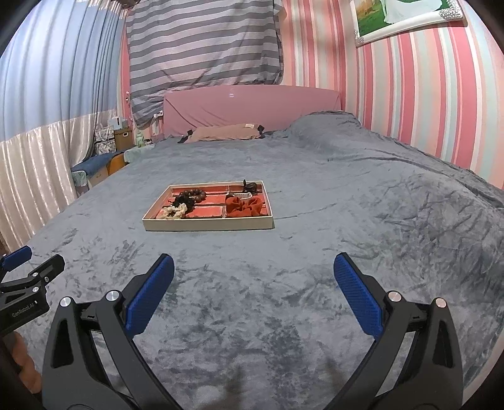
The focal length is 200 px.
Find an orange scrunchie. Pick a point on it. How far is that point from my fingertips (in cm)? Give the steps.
Where the fingertips would meet: pixel (253, 254), depth ≈ 12.9 cm
Orange scrunchie: pixel (237, 208), depth ≈ 48.9 cm
Ahead = object depth - fingertip depth = 48.9 - 12.9 = 36.0 cm
Right of the fingertips ≈ -3.9 cm
Down from the fingertips ≈ -1.7 cm
Straight-line distance = √(ahead² + right² + down²) = √(36.0² + (-3.9)² + (-1.7)²) = 36.3 cm
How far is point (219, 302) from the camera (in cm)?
27.8
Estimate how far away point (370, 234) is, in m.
0.404
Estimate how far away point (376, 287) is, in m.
0.073
